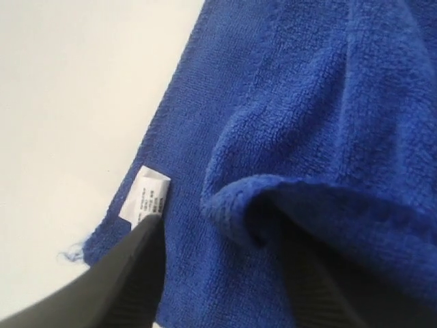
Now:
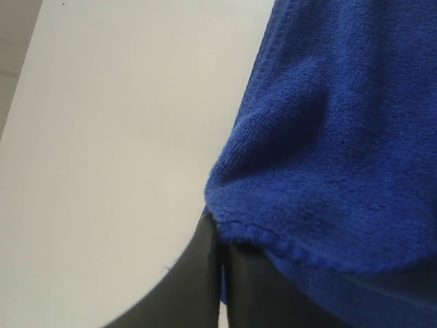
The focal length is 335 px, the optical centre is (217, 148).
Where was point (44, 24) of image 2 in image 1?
out of view
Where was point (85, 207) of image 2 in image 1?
out of view
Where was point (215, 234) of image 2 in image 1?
on the gripper
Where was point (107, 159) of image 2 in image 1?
[12, 108]
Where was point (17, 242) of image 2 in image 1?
out of view
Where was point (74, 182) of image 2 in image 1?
out of view
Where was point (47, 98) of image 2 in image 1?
out of view
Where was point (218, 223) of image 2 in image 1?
on the gripper
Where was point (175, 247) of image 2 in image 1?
[85, 226]
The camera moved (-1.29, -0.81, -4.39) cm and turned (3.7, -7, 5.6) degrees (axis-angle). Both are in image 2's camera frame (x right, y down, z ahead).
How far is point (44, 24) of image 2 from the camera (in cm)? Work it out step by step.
Match in image 1: out of view, so can't triangulate
Estimated depth ~ 33.9 cm
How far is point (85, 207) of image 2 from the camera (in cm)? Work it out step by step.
Match in image 1: out of view, so can't triangulate
Estimated depth ~ 26.7 cm
